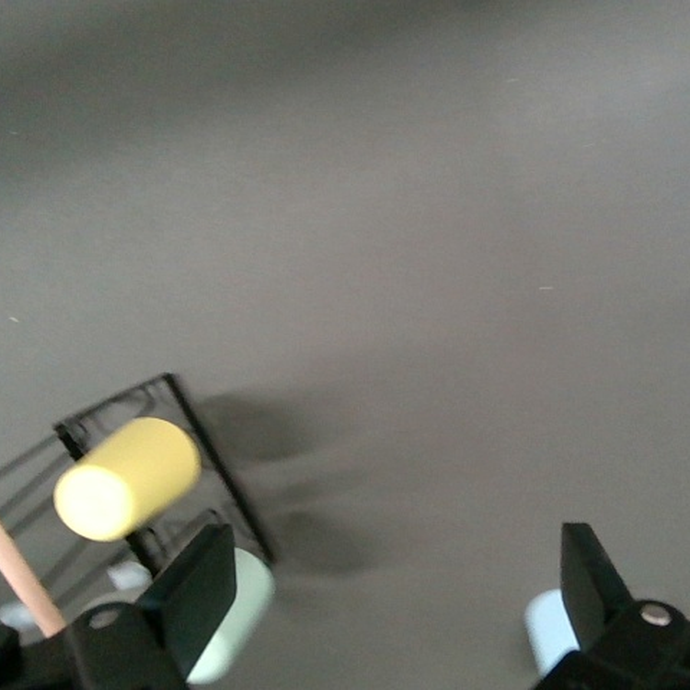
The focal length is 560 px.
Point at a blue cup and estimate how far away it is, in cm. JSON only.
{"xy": [544, 633], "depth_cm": 54.7}
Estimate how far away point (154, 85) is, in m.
0.457
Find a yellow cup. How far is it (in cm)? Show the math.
Position in the image: (125, 477)
Edge pixels: (99, 445), (156, 516)
Size in the image = √((156 − 99)² + (516 − 445)²) = 91 px
Actual size ≈ 6.9 cm
Distance = focal length × actual size / size in the image = 560 × 6.9 / 91 = 42.5 cm
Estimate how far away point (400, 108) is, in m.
0.453
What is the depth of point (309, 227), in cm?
48.3
